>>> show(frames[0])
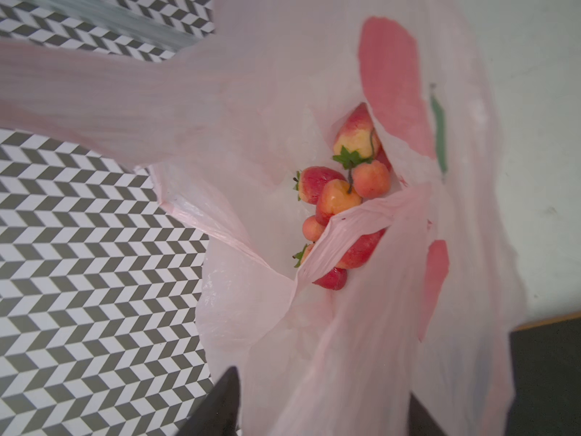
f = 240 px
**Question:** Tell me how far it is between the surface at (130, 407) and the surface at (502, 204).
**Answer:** 55cm

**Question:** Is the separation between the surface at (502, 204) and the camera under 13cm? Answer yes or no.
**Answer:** no

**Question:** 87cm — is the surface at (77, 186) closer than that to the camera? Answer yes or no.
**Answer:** yes

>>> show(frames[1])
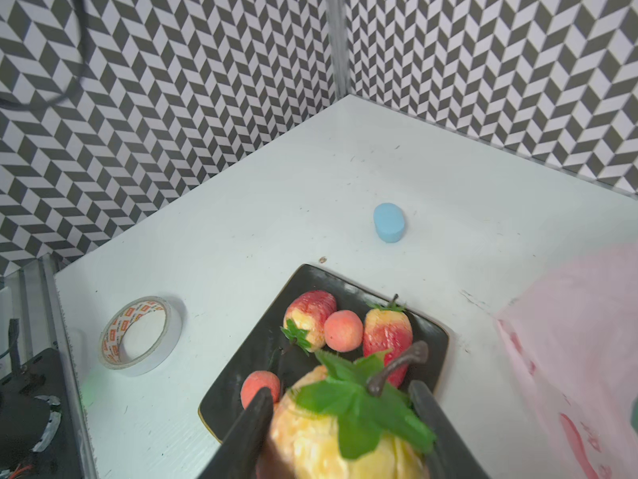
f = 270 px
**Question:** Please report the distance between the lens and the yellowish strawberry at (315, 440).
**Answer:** 7cm

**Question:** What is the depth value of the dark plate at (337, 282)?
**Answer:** 35cm

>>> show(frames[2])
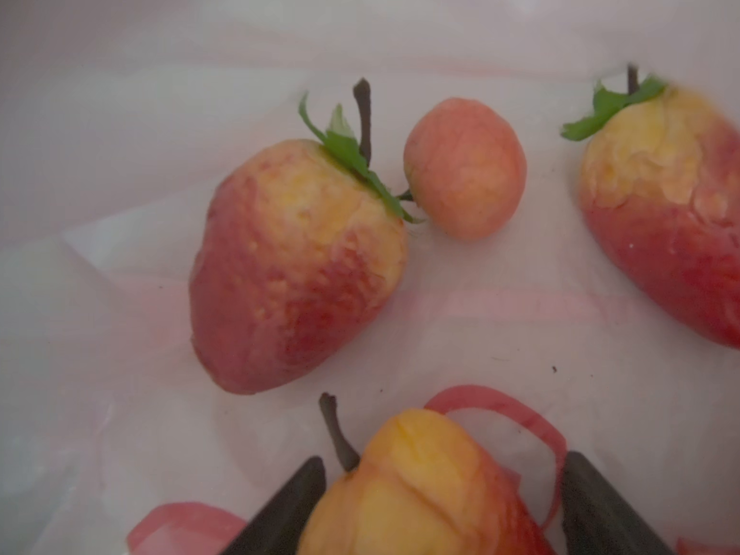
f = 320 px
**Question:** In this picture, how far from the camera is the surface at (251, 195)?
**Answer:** 9cm

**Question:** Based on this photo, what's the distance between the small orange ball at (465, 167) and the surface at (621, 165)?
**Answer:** 5cm

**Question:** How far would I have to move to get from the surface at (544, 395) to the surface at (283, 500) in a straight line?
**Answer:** 8cm

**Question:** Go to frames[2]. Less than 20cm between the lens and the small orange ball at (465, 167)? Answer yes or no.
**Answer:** yes

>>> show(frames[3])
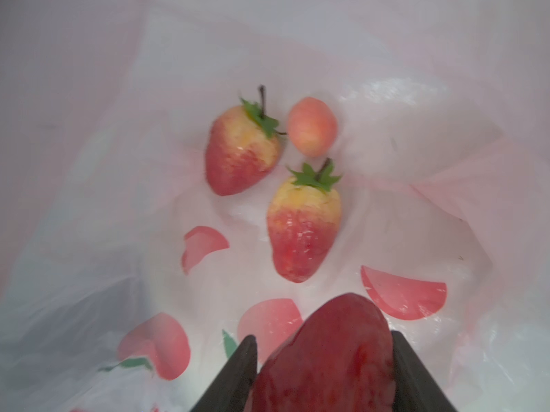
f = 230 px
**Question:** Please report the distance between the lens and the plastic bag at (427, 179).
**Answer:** 16cm

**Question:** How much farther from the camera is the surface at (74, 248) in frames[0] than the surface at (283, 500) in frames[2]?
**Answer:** 33cm

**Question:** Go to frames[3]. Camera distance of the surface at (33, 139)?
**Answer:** 34cm

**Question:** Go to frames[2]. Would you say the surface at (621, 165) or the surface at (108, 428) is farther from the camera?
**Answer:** the surface at (108, 428)

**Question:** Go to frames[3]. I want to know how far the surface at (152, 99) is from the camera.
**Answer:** 27cm

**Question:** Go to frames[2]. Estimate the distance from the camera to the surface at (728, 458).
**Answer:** 8cm

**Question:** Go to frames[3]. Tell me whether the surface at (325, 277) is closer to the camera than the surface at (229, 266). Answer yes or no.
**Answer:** yes

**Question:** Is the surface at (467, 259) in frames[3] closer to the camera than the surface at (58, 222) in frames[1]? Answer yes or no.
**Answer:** yes

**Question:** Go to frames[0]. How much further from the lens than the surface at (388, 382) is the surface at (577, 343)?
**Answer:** 6cm

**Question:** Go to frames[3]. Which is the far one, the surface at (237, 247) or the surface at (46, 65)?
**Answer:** the surface at (46, 65)

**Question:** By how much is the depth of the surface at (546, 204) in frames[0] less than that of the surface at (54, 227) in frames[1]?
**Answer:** 30cm

